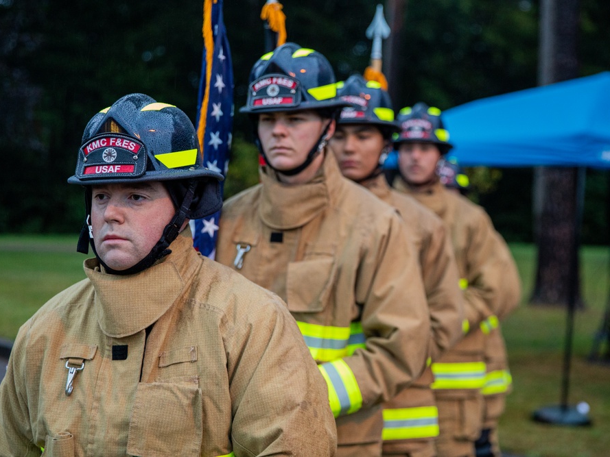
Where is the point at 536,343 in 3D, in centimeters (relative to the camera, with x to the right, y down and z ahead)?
(360, 180, 1282)

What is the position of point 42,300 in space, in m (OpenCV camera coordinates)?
(-3.04, 0.83, 9.44)

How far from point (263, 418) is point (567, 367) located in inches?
265

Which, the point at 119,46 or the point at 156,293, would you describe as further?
the point at 119,46

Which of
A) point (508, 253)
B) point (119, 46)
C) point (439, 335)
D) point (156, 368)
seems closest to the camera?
point (156, 368)

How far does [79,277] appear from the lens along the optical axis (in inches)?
451

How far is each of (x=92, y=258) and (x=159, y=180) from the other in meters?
0.37

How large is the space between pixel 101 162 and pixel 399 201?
3.05 metres

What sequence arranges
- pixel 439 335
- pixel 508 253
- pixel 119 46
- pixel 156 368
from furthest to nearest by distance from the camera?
pixel 119 46 > pixel 508 253 > pixel 439 335 > pixel 156 368

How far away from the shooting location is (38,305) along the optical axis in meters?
9.42

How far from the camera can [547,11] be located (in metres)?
15.7

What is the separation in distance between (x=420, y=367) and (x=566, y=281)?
13.1m

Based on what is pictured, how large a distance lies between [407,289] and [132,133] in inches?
69.0

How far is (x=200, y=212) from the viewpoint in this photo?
275 centimetres

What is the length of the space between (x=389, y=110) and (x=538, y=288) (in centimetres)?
1187

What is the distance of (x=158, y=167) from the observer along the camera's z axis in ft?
8.34

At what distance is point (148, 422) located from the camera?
2396 mm

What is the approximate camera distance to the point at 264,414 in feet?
8.04

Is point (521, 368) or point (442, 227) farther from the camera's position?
point (521, 368)

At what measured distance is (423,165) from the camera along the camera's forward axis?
6.57 meters

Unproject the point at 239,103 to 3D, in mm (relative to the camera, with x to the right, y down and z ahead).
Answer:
(-1502, -2892, 18838)

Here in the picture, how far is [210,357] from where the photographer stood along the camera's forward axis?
2.49 meters

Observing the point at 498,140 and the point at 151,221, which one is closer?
the point at 151,221
